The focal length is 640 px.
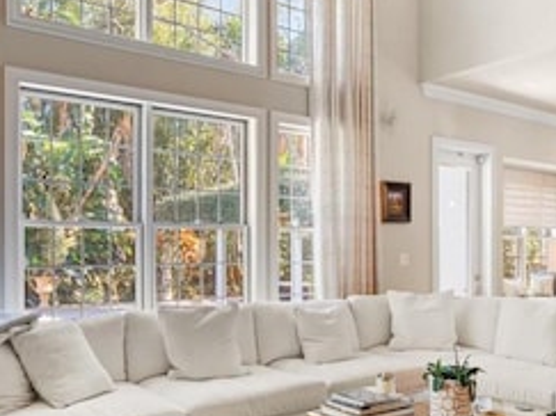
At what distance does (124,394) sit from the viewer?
337 centimetres

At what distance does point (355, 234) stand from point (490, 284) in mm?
2135

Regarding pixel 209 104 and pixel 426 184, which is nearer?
pixel 209 104

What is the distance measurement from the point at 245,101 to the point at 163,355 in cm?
211

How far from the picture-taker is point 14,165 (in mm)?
3941

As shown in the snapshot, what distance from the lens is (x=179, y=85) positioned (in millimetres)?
4696

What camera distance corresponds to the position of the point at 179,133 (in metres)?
4.76

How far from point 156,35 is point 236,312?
2065mm

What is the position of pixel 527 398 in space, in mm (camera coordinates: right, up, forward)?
(1481, -1134, 3691)

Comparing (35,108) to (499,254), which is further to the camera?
(499,254)

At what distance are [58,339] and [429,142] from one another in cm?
410

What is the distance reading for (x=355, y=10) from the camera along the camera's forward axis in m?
5.60

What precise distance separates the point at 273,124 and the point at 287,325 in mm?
1644

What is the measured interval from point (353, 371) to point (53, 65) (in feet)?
8.93

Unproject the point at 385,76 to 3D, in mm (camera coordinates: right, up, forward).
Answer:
(993, 1192, 5896)

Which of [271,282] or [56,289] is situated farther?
[271,282]

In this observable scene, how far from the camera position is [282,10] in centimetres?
547

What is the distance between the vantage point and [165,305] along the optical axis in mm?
4231

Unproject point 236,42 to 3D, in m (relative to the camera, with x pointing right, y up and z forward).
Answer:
(-0.31, 1.29, 5.13)

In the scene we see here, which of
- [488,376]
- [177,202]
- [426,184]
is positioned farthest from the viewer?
[426,184]

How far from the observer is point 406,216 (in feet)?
19.6

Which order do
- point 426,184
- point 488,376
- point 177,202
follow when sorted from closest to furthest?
point 488,376
point 177,202
point 426,184

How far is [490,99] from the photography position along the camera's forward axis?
672 cm
